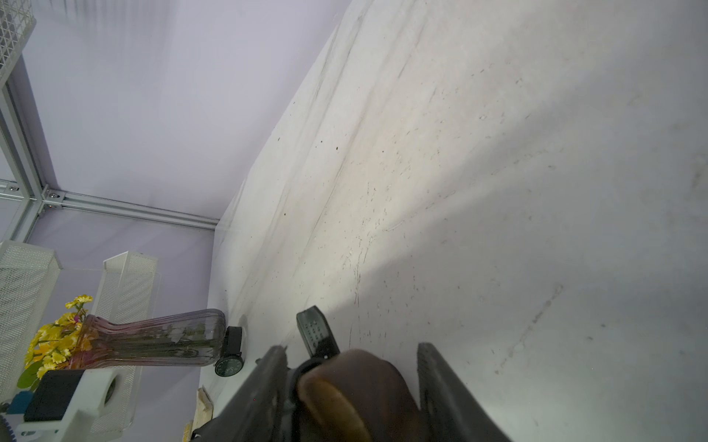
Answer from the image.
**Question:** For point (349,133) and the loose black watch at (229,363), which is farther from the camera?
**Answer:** the loose black watch at (229,363)

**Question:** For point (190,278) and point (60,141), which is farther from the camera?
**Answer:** point (190,278)

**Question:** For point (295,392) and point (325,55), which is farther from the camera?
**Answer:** point (325,55)

